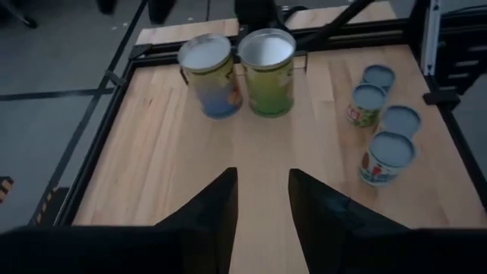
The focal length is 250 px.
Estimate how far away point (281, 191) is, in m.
0.30
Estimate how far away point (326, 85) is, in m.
0.56
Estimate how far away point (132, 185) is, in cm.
50.3
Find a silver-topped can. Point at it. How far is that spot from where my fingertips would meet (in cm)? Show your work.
Where the fingertips would meet: at (268, 182), depth ≈ 11.0 cm
Silver-topped can: at (389, 154), depth ≈ 37.2 cm
Forward = object depth − fingertip depth = 37.2 − 11.0 = 26.2 cm
Right of the fingertips ≈ 21.0 cm
Down from the fingertips ≈ 0.5 cm
Total distance = √(forward² + right² + down²) = √(26.2² + 21.0² + 0.5²) = 33.6 cm
